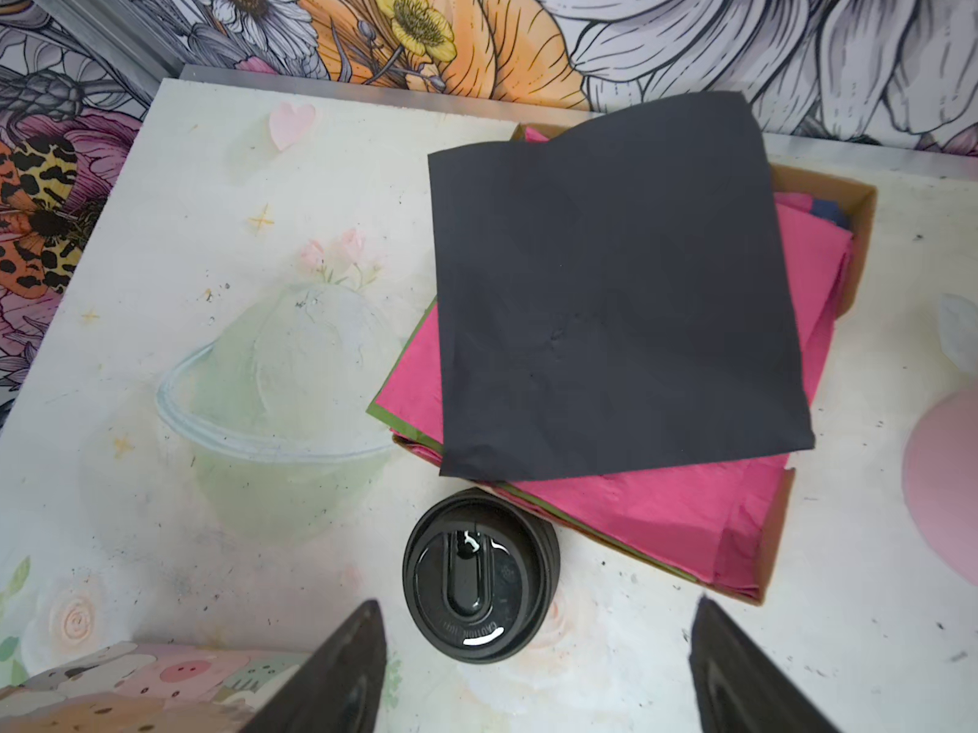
Please report the left/right offset of the brown cardboard carrier from the gripper. In millimetres, please.
Right 167 millimetres.
How deep is the brown cardboard carrier relative to the fingertips, in the gripper's pointing direction? In millimetres, please.
About 175 millimetres.
camera view, up or down, to get the fingers pointed at the brown cardboard carrier
Up.
